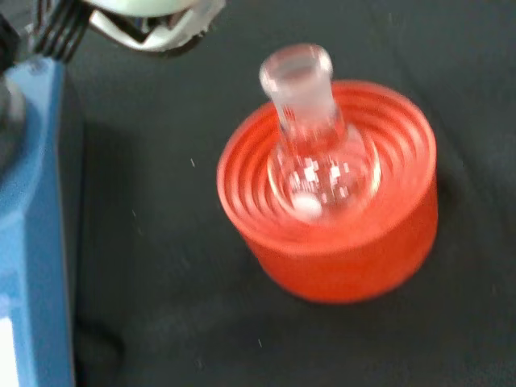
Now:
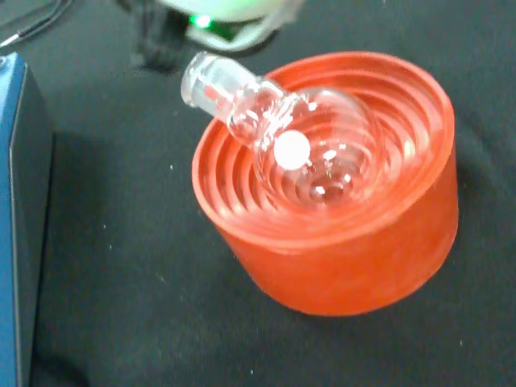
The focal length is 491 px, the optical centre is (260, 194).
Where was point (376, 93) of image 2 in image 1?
[375, 119]
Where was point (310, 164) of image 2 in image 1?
[316, 181]
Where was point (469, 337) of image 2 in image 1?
[437, 325]
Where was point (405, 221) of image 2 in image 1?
[390, 234]
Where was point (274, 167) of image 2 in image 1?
[286, 181]
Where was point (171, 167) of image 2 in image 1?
[192, 163]
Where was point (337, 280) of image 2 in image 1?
[333, 277]
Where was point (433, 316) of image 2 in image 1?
[409, 307]
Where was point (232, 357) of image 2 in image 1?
[245, 332]
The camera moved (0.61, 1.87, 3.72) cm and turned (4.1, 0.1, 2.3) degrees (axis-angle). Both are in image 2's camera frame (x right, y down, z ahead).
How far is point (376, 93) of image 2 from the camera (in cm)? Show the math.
Same point in image 1: (375, 119)
Lens distortion: small
Corrected for the turn = (375, 119) rotated by (-4.1, -0.1, -2.3) degrees = (371, 150)
Disparity in y = 150 − 93 = 57 px
Pixels from centre = 150 − 194 = -44 px
Depth = (focal length × move down − pixels from centre × move ahead) / disparity = (491 × 1.87 − (-44) × 3.72) / 57 = (918.17 − (-163.68)) / 57 = 1081.85 / 57 = 19.0 cm
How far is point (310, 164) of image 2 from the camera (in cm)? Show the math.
Same point in image 1: (316, 181)
Lens distortion: small
Corrected for the turn = (316, 181) rotated by (-4.1, -0.1, -2.3) degrees = (315, 214)
Disparity in y = 214 − 164 = 50 px
Pixels from centre = 214 − 194 = 20 px
Depth = (focal length × move down − pixels from centre × move ahead) / disparity = (491 × 1.87 − 20 × 3.72) / 50 = (918.17 − 74.4) / 50 = 843.77 / 50 = 16.9 cm
